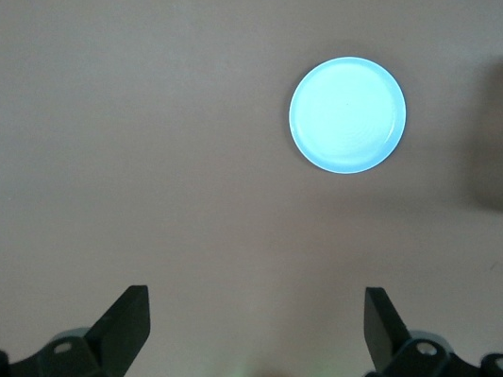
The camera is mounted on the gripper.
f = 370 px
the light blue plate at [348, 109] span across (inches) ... 7
